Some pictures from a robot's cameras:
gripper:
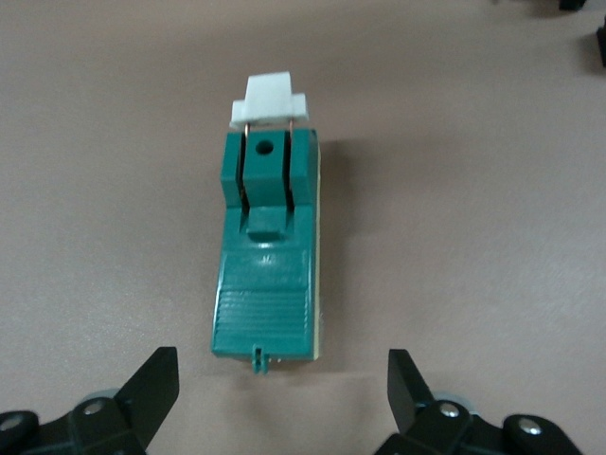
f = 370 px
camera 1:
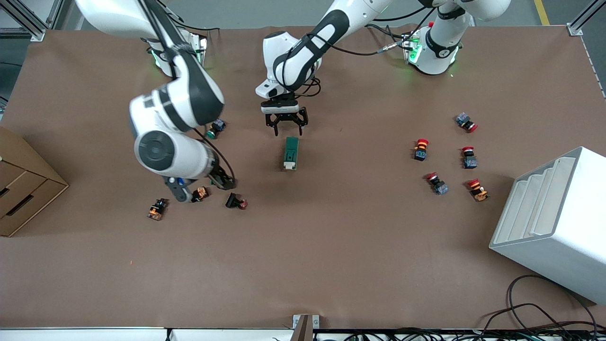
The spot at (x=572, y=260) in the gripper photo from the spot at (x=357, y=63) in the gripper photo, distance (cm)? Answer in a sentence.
Going straight from the spot at (x=572, y=260) in the gripper photo to the spot at (x=357, y=63) in the gripper photo covers 17.7 centimeters.
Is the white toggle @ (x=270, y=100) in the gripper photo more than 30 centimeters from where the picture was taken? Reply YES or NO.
NO
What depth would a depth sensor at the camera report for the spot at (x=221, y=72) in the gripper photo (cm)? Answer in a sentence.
Along the camera's viewing axis, the spot at (x=221, y=72) in the gripper photo is 26.4 centimeters out.
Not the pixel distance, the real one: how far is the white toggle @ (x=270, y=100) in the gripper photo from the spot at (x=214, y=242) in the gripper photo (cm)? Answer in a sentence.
From the white toggle @ (x=270, y=100) in the gripper photo to the spot at (x=214, y=242) in the gripper photo it is 8.4 centimeters.
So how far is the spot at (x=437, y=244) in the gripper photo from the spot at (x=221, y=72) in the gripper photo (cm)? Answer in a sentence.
The spot at (x=437, y=244) in the gripper photo and the spot at (x=221, y=72) in the gripper photo sit about 19.2 centimeters from each other.
